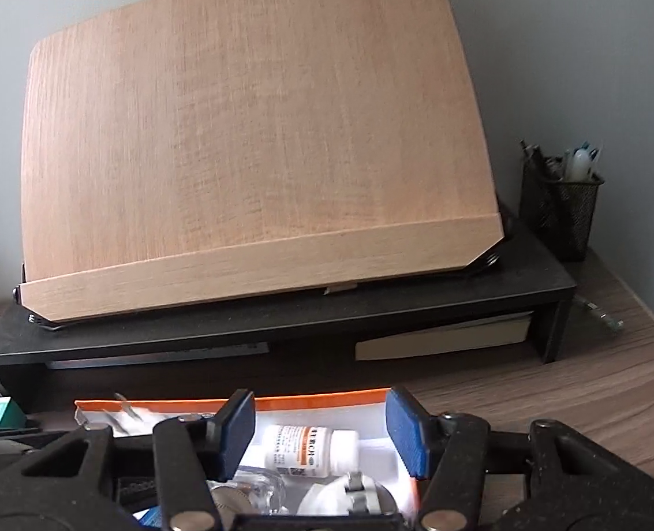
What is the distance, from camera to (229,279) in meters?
0.29

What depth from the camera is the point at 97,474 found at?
0.07m

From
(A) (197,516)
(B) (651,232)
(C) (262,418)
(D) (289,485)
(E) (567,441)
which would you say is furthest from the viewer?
(B) (651,232)

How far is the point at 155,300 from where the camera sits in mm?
287

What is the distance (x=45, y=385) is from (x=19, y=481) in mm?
375

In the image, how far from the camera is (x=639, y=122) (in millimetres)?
429

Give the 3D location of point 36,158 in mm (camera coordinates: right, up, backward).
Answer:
(-253, 99, -308)

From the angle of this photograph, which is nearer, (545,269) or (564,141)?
(545,269)

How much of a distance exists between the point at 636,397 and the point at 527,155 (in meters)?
0.26

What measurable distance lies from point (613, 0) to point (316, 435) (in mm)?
549

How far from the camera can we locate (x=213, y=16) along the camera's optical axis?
1.016ft

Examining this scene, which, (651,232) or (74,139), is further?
(651,232)

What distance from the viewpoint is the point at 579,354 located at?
12.41 inches

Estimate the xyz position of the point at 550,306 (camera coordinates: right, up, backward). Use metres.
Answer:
(0.168, -0.029, -0.292)

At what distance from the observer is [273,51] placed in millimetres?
309

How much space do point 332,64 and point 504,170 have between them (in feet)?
0.83

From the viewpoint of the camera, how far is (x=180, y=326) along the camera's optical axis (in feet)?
0.93

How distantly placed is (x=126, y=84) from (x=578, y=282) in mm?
467

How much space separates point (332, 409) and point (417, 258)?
0.375ft

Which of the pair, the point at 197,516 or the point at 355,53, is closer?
the point at 197,516

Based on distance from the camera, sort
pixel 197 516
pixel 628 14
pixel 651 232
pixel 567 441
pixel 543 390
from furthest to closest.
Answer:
pixel 651 232 → pixel 628 14 → pixel 543 390 → pixel 567 441 → pixel 197 516

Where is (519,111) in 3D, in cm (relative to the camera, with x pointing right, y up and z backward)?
(21.2, 17.3, -42.3)

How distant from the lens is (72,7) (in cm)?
32.8
